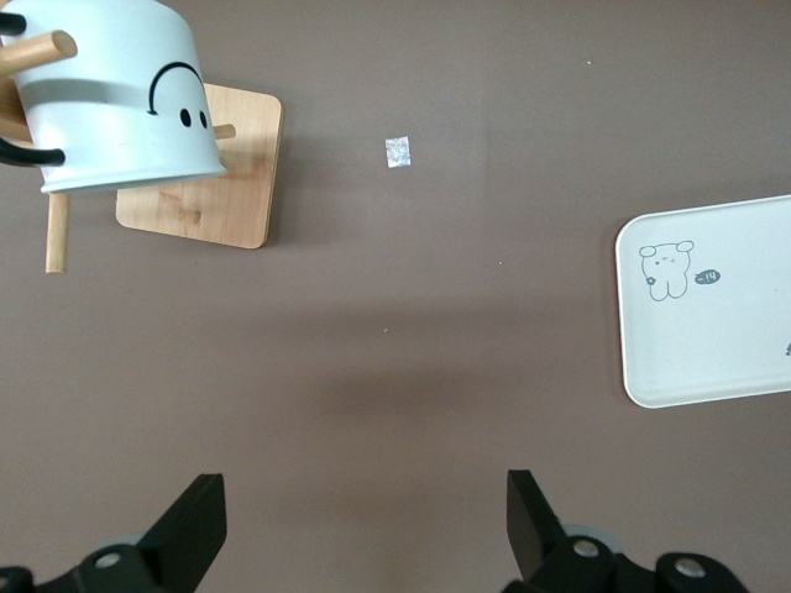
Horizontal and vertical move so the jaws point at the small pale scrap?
0.3 inches to the right and 7.7 inches up should do it.
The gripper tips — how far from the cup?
About 8.1 inches.
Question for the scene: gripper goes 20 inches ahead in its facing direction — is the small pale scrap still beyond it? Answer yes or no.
no
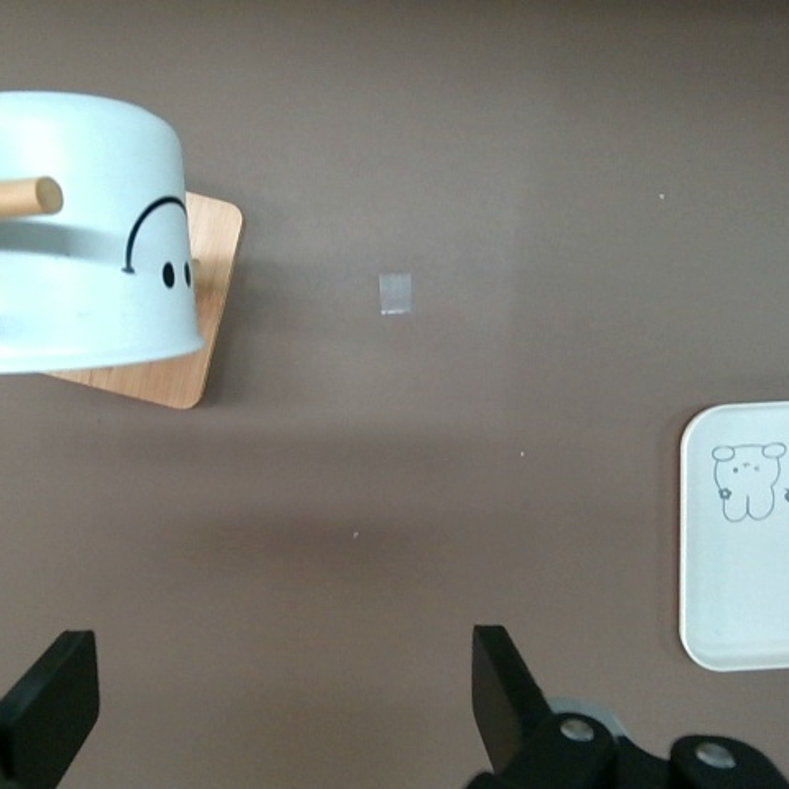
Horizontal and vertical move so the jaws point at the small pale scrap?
2.4 inches to the right and 4.8 inches up should do it.
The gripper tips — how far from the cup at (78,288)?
About 5.1 inches.
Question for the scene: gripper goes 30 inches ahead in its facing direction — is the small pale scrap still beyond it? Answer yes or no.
no
